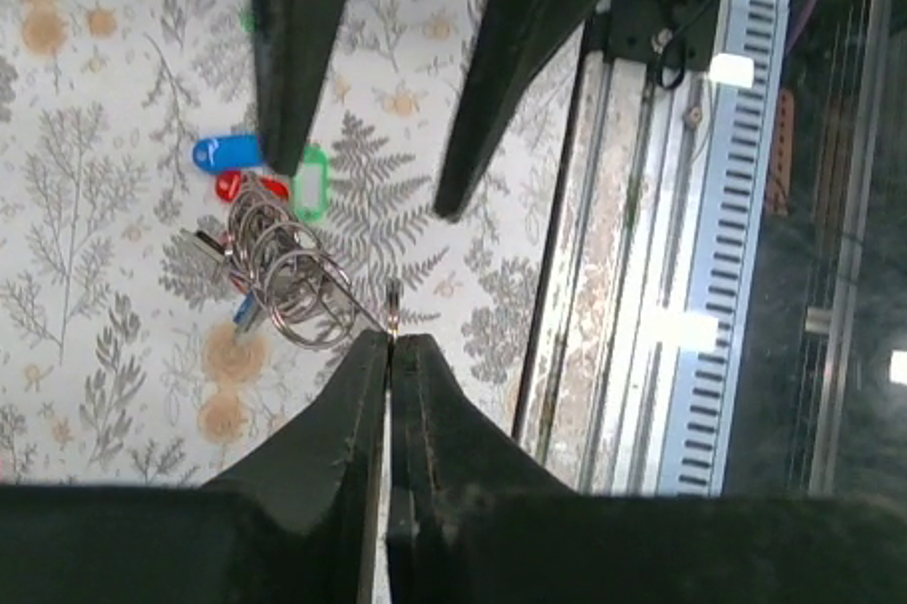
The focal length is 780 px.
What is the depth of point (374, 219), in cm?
49.9
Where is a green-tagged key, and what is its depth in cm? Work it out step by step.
Pixel: (305, 207)
Opposite edges: (308, 223), (312, 146)
Apparent size = √((312 − 308)² + (223 − 146)²) = 77 px
True size ≈ 5.1 cm
Distance = focal length × true size / apparent size = 780 × 5.1 / 77 = 51.7 cm
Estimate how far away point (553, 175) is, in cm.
50.5
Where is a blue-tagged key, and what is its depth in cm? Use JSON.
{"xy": [221, 153], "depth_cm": 49.4}
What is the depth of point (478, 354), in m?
0.489
